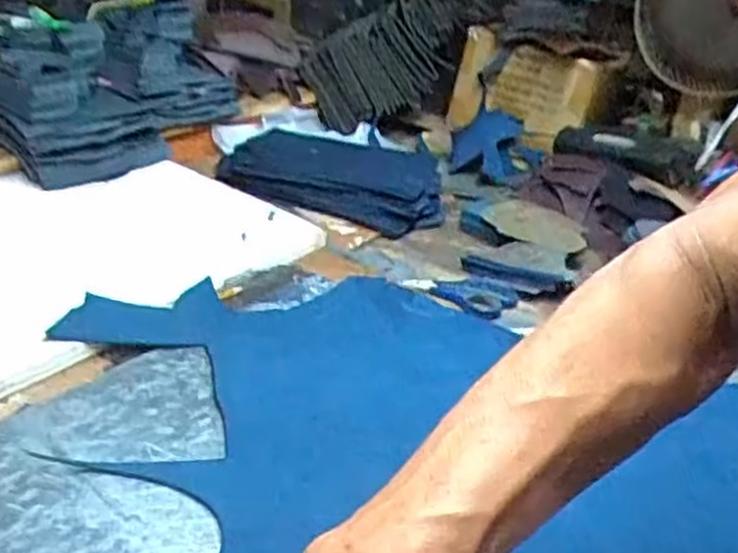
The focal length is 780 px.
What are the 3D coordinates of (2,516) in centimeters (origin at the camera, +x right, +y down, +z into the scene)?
(-22.5, 14.7, 47.9)

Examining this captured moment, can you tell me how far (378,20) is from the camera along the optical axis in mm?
1312

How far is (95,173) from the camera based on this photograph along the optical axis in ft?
3.012

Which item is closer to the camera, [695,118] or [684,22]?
[684,22]

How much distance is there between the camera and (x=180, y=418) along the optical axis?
585mm

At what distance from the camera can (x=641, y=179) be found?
115.1cm

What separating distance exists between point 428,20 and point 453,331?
75.2 cm

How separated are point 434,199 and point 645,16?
1.762 feet

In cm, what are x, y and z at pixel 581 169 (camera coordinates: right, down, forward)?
(32.2, -16.3, 117.4)

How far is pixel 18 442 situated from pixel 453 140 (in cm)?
100.5

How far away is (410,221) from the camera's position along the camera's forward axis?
0.999 m

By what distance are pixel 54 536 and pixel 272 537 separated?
130mm

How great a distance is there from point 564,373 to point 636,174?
904 mm

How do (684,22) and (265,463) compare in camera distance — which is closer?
(265,463)

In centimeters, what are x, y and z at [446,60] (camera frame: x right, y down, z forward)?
(13.7, -38.2, 137.6)

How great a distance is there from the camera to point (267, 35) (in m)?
1.335

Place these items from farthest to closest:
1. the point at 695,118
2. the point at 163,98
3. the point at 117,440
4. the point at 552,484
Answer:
1. the point at 695,118
2. the point at 163,98
3. the point at 117,440
4. the point at 552,484

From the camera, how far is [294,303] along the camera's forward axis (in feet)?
2.511

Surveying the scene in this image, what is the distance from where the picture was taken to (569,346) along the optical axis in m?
0.337

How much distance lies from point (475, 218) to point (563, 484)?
0.774 meters

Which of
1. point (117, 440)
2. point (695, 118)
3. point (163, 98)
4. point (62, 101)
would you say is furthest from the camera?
point (695, 118)

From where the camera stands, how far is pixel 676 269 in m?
0.341

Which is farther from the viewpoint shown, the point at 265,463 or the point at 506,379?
the point at 265,463
